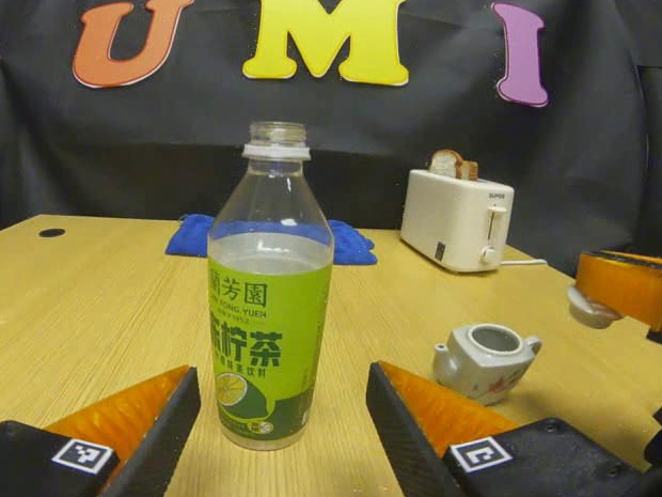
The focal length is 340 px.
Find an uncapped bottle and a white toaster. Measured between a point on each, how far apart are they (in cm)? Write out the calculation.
Uncapped bottle: pixel (269, 312), depth ~ 13.3 cm
White toaster: pixel (456, 217), depth ~ 44.2 cm
Offset across the image ~ 26.5 cm
Depth offset = 44.2 - 13.3 = 30.9 cm
Total distance = sqrt(offset across the image**2 + depth offset**2) = sqrt(26.5**2 + 30.9**2) = 40.7 cm
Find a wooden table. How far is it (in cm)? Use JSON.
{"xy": [26, 324], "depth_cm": 24.8}
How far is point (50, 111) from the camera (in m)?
0.595
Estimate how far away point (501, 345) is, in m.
0.201
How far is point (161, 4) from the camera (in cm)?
55.7
